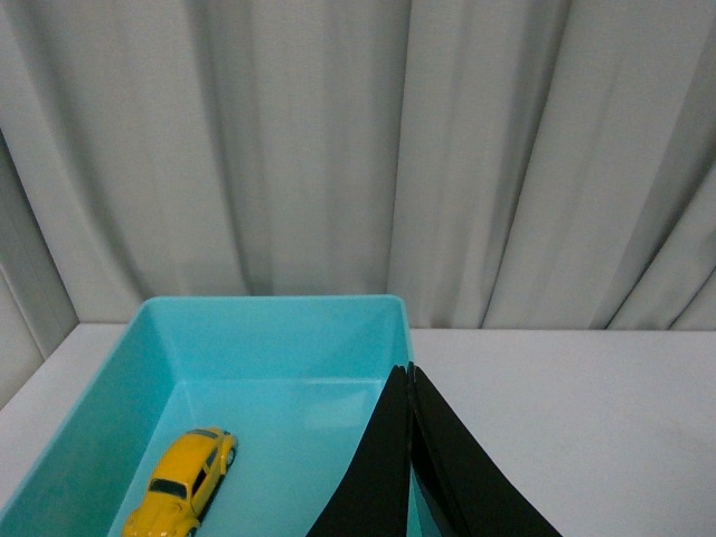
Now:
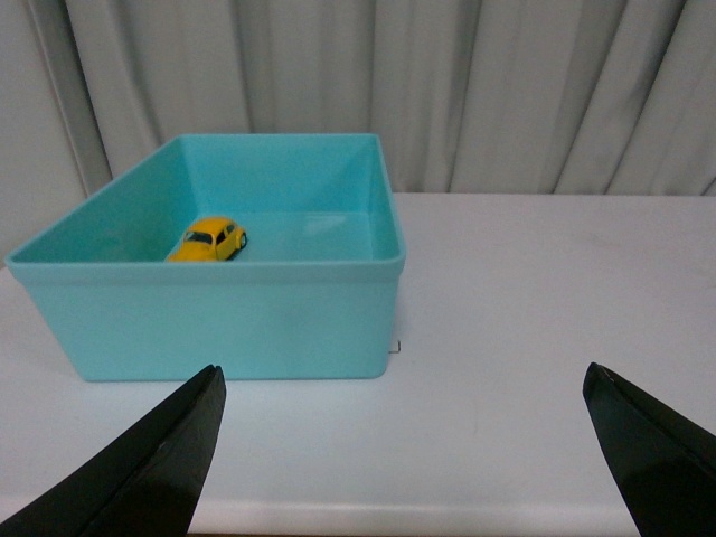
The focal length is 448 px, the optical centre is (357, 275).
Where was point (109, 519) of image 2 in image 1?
on the gripper
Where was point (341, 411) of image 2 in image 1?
hidden
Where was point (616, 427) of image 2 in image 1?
on the gripper
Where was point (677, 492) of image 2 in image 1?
on the gripper
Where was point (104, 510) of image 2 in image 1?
on the gripper
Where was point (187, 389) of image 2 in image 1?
on the gripper
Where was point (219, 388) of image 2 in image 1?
on the gripper
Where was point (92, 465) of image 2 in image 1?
on the gripper
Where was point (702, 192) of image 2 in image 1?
out of view
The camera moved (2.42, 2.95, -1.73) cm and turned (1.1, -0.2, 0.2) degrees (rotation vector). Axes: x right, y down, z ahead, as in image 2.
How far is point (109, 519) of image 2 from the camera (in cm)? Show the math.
Same point in image 1: it moves with the camera, so can't triangulate
Depth: about 6.1 cm
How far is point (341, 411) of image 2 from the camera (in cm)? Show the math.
Same point in image 1: hidden, so can't triangulate
Depth: about 31.7 cm
